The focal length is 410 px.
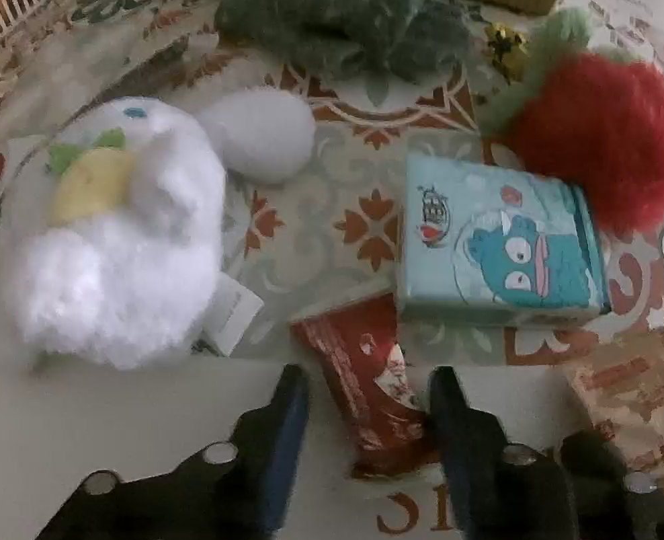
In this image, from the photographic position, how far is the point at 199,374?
130mm

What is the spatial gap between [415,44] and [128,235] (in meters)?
0.151

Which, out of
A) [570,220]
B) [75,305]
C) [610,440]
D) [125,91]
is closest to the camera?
[75,305]

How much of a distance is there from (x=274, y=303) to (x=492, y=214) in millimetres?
78

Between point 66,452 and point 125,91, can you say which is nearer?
point 66,452

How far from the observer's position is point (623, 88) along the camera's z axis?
108 millimetres

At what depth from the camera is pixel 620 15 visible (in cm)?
23.9

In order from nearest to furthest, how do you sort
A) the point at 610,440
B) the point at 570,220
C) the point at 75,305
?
the point at 75,305 < the point at 610,440 < the point at 570,220

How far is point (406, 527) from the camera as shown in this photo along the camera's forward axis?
11.2cm

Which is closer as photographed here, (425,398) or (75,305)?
(75,305)

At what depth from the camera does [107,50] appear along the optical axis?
196 mm

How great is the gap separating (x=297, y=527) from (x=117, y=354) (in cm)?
7.6

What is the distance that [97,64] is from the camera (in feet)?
0.628

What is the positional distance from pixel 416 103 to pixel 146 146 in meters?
0.130

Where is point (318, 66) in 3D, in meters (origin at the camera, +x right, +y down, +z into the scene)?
(-0.007, -0.088, 0.164)

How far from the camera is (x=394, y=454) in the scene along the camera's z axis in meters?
0.107

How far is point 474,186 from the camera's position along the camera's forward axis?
0.126 m

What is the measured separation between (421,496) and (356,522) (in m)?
0.023

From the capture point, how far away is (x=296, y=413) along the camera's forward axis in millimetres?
105

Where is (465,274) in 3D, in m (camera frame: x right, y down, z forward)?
(0.039, 0.001, 0.115)

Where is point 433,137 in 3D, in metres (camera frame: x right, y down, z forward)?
(0.043, -0.058, 0.169)

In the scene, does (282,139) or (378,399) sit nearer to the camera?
(378,399)

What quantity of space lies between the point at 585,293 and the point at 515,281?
0.085 feet
